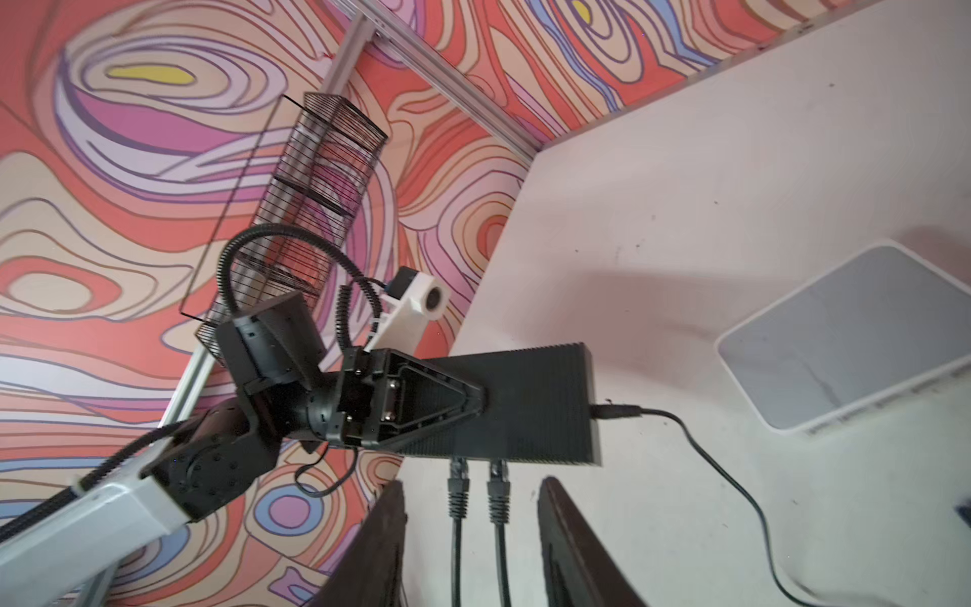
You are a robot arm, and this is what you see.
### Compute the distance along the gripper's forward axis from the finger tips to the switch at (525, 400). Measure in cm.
10.5

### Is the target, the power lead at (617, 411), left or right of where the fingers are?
right

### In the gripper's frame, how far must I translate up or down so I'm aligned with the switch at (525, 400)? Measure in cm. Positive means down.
6.2

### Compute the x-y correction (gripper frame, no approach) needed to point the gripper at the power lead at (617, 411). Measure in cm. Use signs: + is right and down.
[9.4, 6.0]

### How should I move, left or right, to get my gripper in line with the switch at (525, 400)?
right

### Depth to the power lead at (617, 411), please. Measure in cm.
20.6

